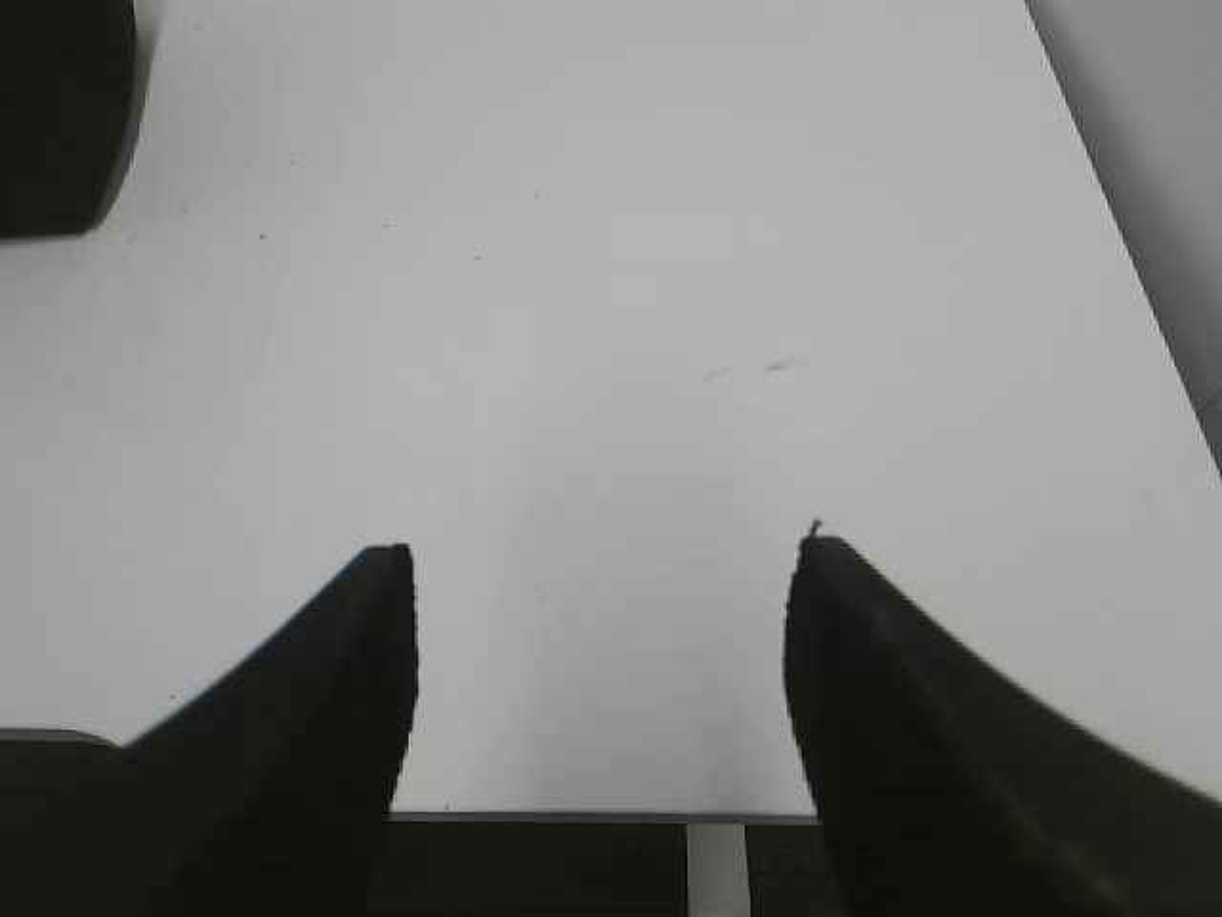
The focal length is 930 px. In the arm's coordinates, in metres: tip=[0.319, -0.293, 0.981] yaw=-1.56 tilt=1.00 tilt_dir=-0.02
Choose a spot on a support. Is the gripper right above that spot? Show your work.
Support: pixel (716, 870)
Spot straight below the gripper: (571, 865)
Gap right in the image ≈ 0.048 m
Gap up in the image ≈ 0.000 m
Image right, in the arm's axes = (cos(yaw), sin(yaw)) = (cos(-1.56), sin(-1.56)) = (0.011, -1.000)
Image up, in the arm's axes = (-sin(yaw), cos(yaw)) = (1.000, 0.011)
Move = gap right · image right + gap up · image up = 0.048 · (0.011, -1.000) + 0.000 · (1.000, 0.011) = (0.001, -0.048) m
New position = tip + move = (0.319, -0.293) + (0.001, -0.048) = (0.320, -0.341) m
Length of the move = √(0.001² + (-0.048)²) = 0.048 m
Lined up (within 0.02 m)? 0.048 ≥ 0.02, so no
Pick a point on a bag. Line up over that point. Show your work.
Bag: pixel (58, 113)
Spot straight below the gripper: (571, 865)
Gap right in the image ≈ -0.214 m
Gap up in the image ≈ 0.281 m
Image right, in the arm's axes = (cos(yaw), sin(yaw)) = (cos(-1.56), sin(-1.56)) = (0.011, -1.000)
Image up, in the arm's axes = (-sin(yaw), cos(yaw)) = (1.000, 0.011)
Move = gap right · image right + gap up · image up = -0.214 · (0.011, -1.000) + 0.281 · (1.000, 0.011) = (0.279, 0.217) m
New position = tip + move = (0.319, -0.293) + (0.279, 0.217) = (0.598, -0.076) m
Length of the move = √(0.279² + 0.217²) = 0.353 m
Lined up before the move (within 0.02 m)? 0.353 ≥ 0.02, so no
